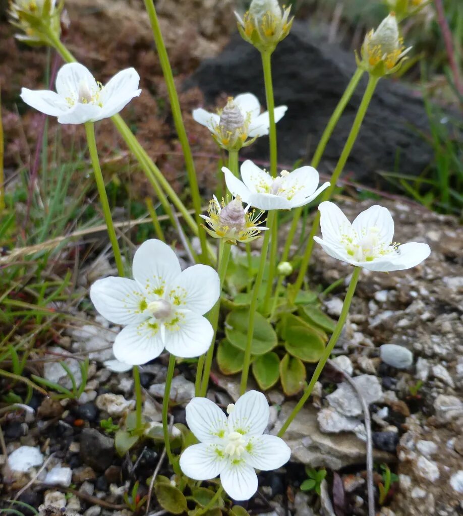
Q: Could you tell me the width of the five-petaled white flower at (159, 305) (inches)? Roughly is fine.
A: 1 inch.
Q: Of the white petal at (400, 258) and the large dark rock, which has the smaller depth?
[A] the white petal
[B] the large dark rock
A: A
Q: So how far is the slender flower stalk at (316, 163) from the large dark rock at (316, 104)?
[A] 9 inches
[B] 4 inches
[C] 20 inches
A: B
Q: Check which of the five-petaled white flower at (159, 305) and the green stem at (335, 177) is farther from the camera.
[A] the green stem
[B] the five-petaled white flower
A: A
